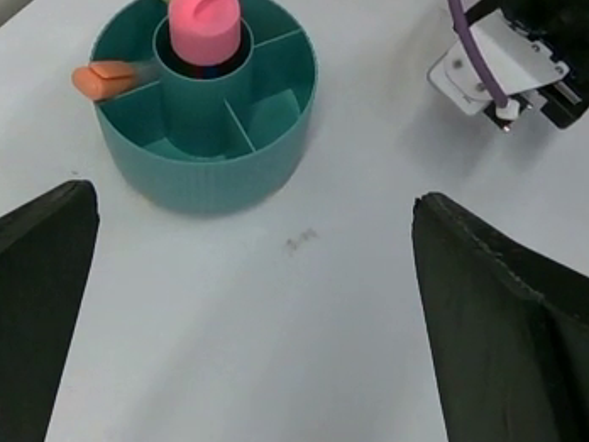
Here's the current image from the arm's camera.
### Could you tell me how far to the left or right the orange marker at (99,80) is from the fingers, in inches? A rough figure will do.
Left by 4 in

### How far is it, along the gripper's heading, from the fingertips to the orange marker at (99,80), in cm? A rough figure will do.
Approx. 19 cm

